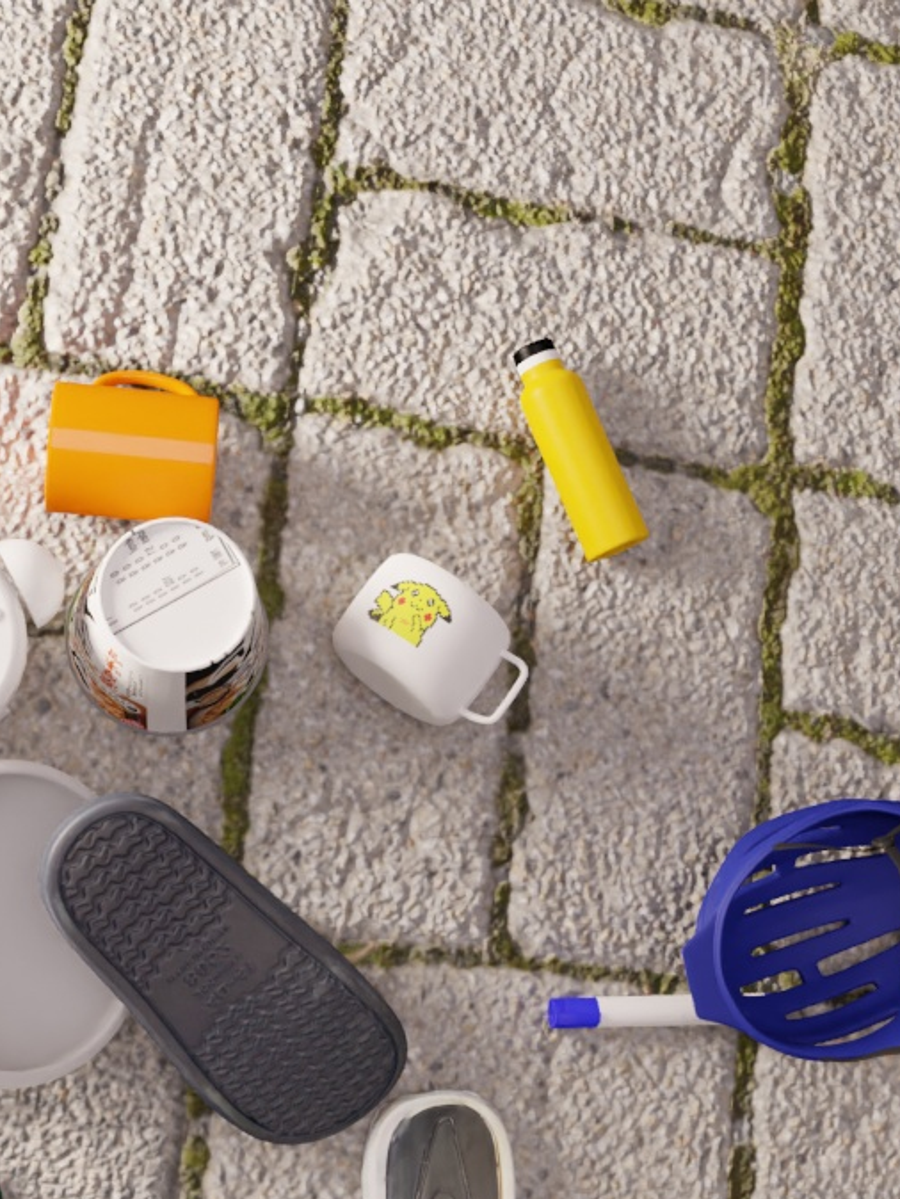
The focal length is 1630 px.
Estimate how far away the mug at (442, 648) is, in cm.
97.7
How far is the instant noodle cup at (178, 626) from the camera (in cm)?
94.0
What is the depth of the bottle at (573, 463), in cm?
105.1
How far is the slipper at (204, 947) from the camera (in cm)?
92.4
